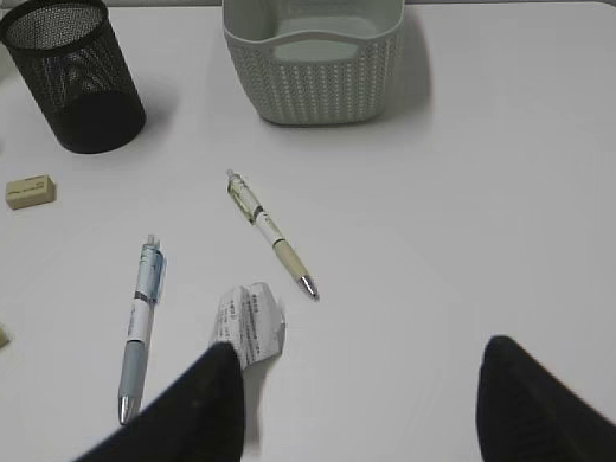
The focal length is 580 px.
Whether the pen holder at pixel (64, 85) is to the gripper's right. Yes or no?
no
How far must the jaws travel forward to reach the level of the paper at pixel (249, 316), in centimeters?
The gripper's remaining advance to be level with the paper at pixel (249, 316) is 21.7 cm.
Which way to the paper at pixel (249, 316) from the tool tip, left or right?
The side of the gripper that the paper at pixel (249, 316) is on is the left.
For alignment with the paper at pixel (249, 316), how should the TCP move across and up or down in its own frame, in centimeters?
The sideways and vertical offset from the gripper's axis to the paper at pixel (249, 316) is 6.7 cm to the left and 10.7 cm down.
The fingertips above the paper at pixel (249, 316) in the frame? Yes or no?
No.
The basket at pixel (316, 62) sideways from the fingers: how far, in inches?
The horizontal offset in the image from the tool tip to the basket at pixel (316, 62) is 1.1 in to the left.
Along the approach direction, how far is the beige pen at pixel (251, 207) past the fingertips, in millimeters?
Along where the gripper points, the separation between its tips and the beige pen at pixel (251, 207) is 328 mm.
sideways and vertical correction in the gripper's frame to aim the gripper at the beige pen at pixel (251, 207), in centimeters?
The alignment correction needed for the beige pen at pixel (251, 207) in the tool frame is 7.9 cm to the left and 7.4 cm down.
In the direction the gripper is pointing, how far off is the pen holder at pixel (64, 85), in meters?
The approach depth from the fingertips to the pen holder at pixel (64, 85) is about 0.367 m.
